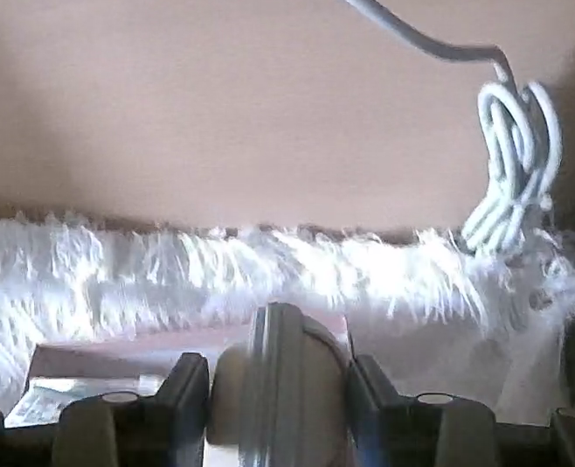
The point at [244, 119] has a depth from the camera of 0.360m.
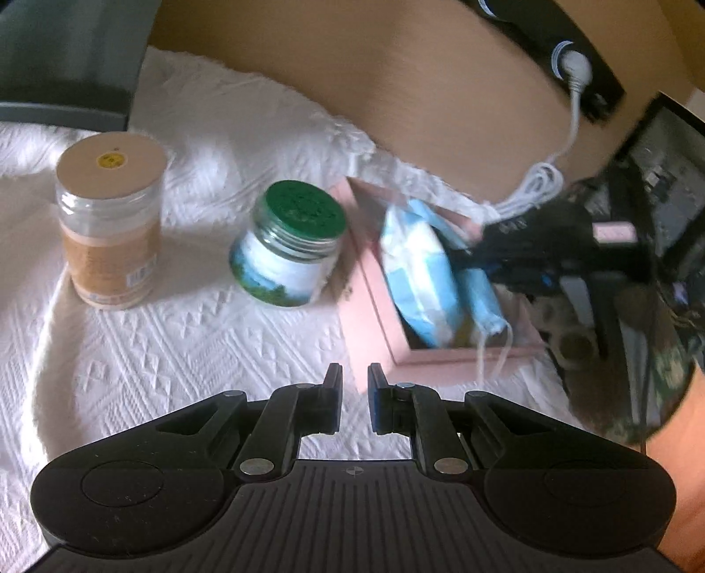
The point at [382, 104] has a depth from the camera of 0.337m.
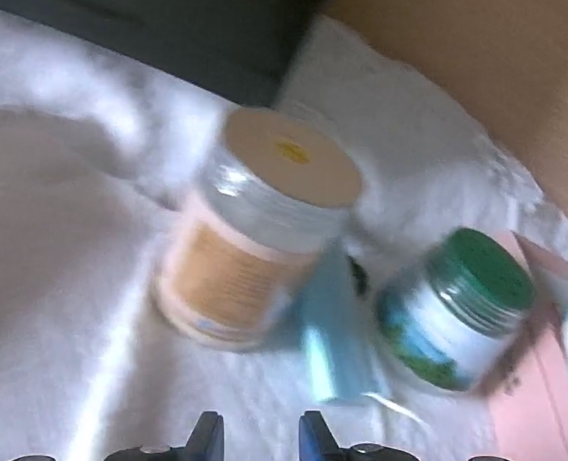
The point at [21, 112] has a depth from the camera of 0.282m.
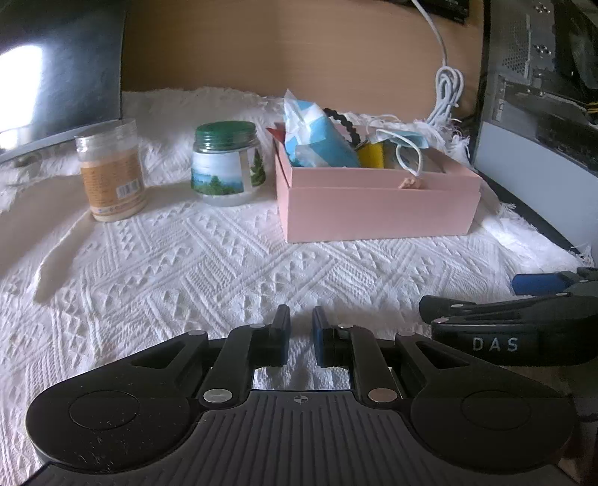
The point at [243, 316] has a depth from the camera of 0.167m.
